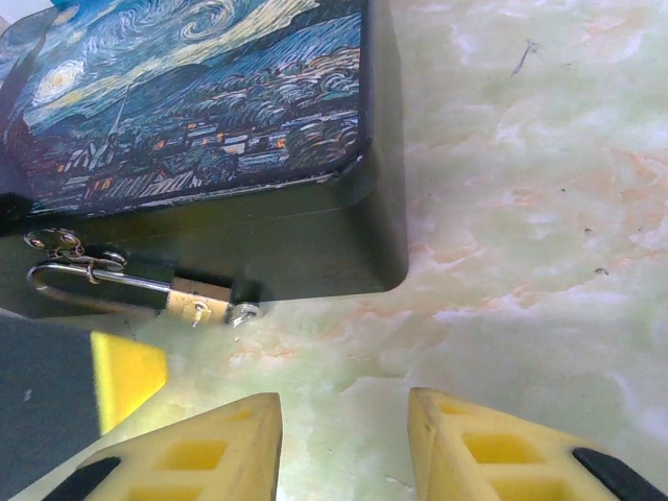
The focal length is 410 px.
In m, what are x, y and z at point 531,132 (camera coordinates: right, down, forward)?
(0.098, -0.060, 0.202)

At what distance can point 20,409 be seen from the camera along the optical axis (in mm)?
119

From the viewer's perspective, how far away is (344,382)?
171 mm

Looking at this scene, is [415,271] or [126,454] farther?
[415,271]

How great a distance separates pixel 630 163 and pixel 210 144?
0.585 feet

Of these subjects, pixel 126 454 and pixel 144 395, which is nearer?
pixel 126 454

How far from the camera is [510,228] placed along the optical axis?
181 millimetres

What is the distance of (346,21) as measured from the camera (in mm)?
146

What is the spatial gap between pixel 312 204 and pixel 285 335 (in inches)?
3.42

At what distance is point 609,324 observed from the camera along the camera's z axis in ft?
0.49

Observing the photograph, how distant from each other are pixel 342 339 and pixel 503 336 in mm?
67

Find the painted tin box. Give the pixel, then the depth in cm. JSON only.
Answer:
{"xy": [198, 99], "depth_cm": 15.2}

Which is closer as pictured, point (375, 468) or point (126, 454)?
point (126, 454)

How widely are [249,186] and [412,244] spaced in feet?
0.32

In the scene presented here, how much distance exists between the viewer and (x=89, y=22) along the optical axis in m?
0.22

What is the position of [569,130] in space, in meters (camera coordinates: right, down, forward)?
(0.113, -0.059, 0.196)

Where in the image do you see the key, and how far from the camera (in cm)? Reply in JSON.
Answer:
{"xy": [246, 311], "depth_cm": 19.5}

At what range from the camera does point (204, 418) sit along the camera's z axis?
78 millimetres

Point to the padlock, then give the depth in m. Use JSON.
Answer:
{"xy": [198, 299], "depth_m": 0.177}

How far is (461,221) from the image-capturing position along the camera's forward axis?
19.1 cm
